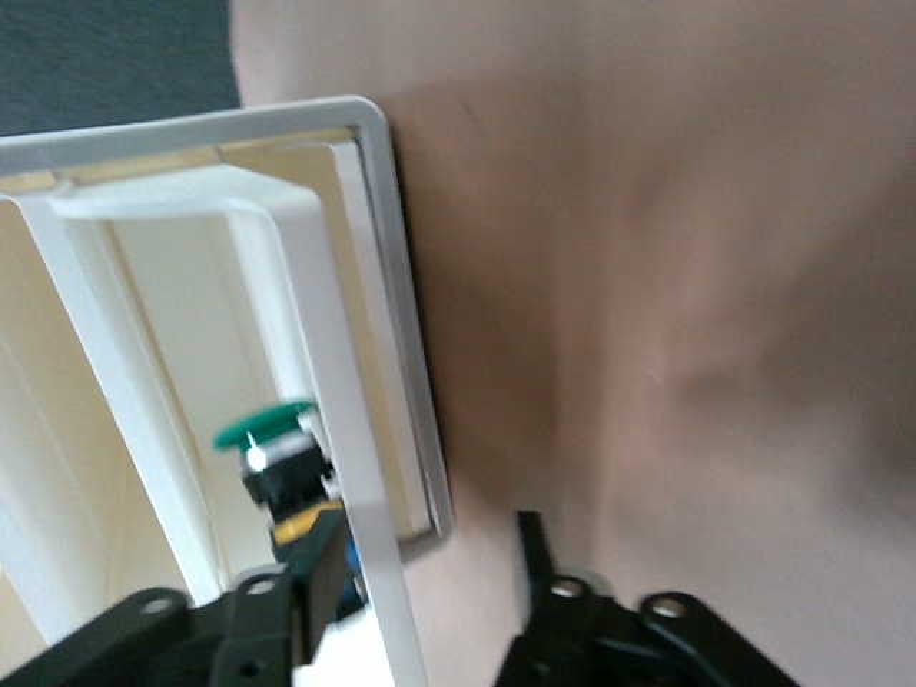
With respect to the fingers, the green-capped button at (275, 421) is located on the left.
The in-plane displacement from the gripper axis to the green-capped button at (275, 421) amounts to 0.059 metres left and 0.032 metres up.
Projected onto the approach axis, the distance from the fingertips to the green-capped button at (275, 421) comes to 0.045 metres.
